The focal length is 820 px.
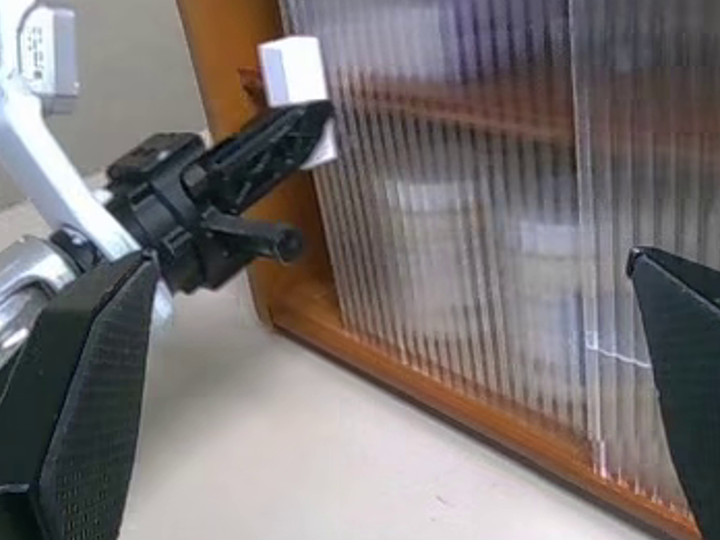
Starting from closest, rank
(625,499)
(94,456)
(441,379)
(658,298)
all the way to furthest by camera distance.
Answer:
1. (94,456)
2. (658,298)
3. (625,499)
4. (441,379)

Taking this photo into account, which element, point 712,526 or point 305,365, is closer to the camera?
point 712,526

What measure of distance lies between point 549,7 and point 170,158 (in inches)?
5.73

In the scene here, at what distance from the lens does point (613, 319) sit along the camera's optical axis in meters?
0.284

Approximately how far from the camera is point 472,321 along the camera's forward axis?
34.8cm

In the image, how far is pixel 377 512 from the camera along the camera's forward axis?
0.349 m

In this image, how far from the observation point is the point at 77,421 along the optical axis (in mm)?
78

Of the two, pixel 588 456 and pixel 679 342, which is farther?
pixel 588 456

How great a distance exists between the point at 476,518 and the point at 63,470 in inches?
11.33

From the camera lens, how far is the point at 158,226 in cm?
29.5

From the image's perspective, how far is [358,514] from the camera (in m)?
0.350

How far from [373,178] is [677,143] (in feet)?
0.497

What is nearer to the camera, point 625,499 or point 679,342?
point 679,342

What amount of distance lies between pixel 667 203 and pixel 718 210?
1.6 centimetres

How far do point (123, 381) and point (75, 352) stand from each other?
0.012 metres

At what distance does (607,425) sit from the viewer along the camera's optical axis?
0.306 meters

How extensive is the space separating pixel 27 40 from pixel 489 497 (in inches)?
9.86

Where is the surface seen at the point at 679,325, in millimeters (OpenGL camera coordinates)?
(38, -7, -99)

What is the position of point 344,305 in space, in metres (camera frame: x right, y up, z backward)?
(-0.008, -0.017, -0.419)

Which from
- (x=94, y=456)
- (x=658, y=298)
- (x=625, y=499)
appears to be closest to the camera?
(x=94, y=456)

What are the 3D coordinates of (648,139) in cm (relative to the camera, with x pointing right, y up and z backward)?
(8.4, 3.8, -24.1)

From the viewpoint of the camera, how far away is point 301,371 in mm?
443

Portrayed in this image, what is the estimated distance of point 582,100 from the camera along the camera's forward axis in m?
0.254
